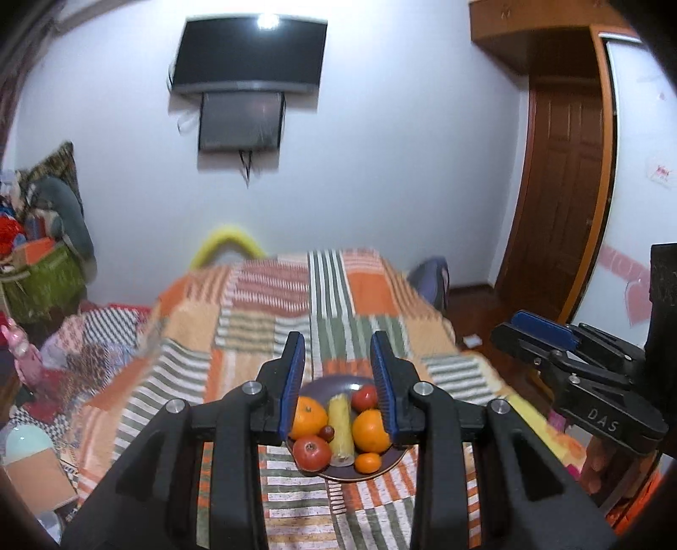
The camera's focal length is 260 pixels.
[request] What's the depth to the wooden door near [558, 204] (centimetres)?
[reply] about 136.8 cm
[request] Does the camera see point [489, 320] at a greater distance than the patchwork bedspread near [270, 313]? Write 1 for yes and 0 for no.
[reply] 1
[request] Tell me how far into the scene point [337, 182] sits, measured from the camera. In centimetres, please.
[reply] about 132.2 cm
